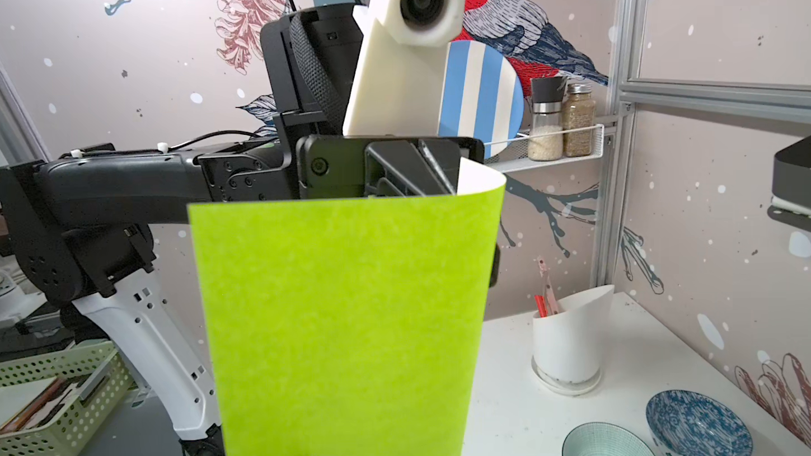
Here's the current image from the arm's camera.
### The white cup — how wide is it in reality? Use centimeters.
Close to 11.0 centimetres.

### camera to the paper @ [344, 289] distance pls
Use centimeters.
The camera is 8.5 centimetres from the paper @ [344, 289].

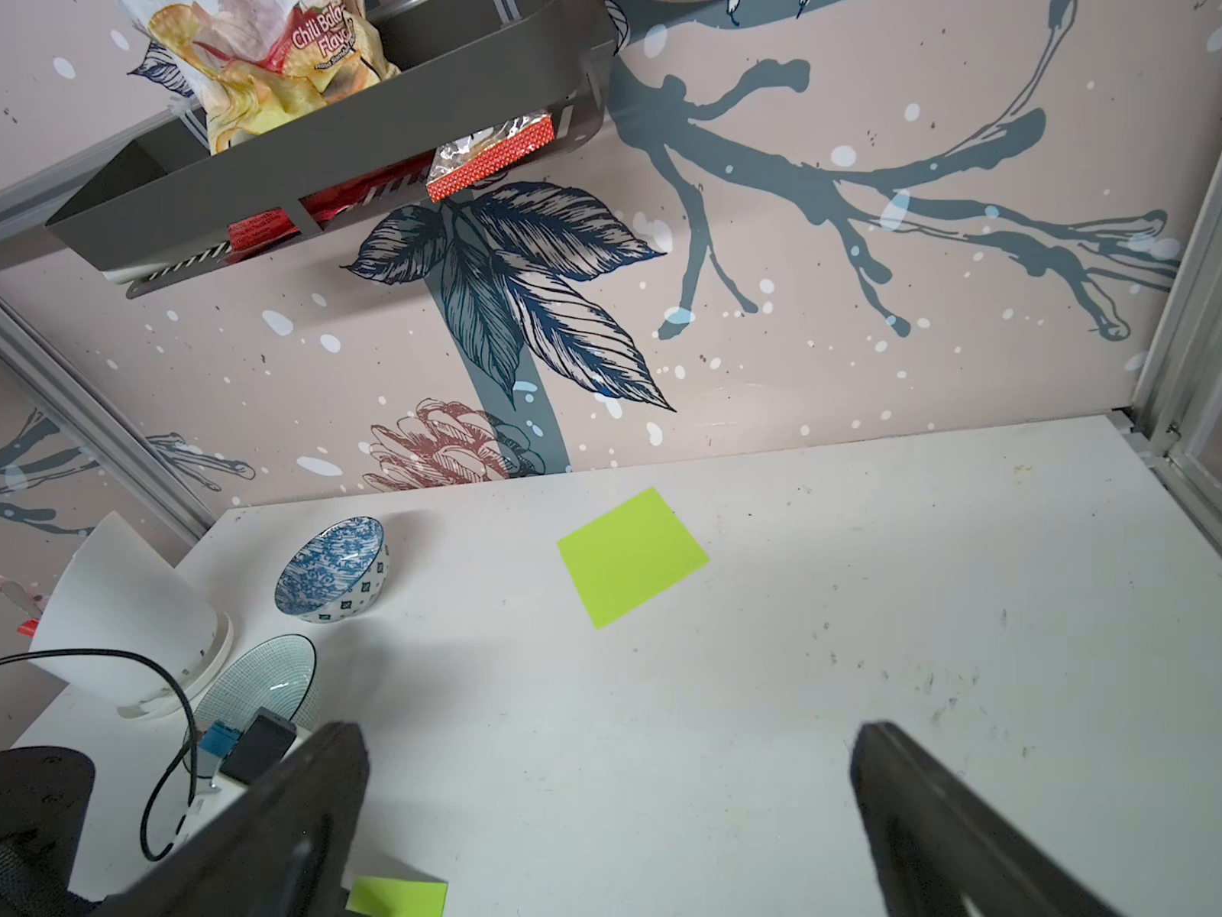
### The paper @ [635, 549] — how wide is it in reality? Use centimeters.
Close to 11.8 centimetres.

### camera to the paper @ [635, 549] distance pls
Use centimeters.
The camera is 50.3 centimetres from the paper @ [635, 549].

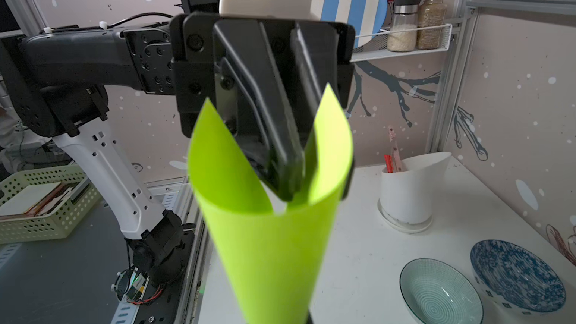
### camera to the blue patterned bowl @ [516, 279] distance pls
Use centimeters.
The camera is 44.1 centimetres from the blue patterned bowl @ [516, 279].

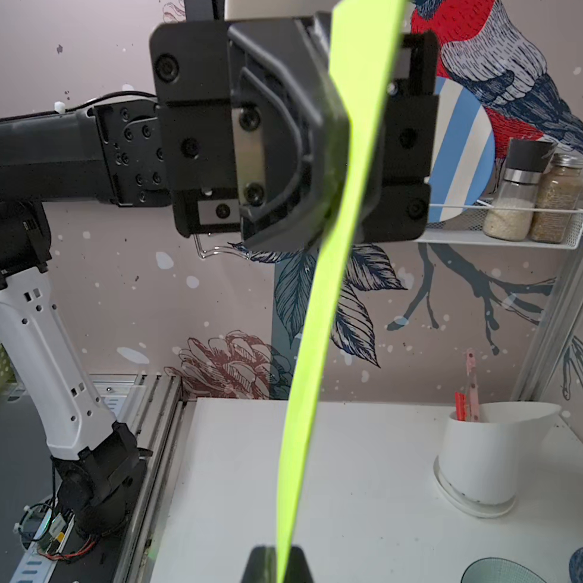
### camera to the white cup distance pls
Use centimeters.
The camera is 52.8 centimetres from the white cup.

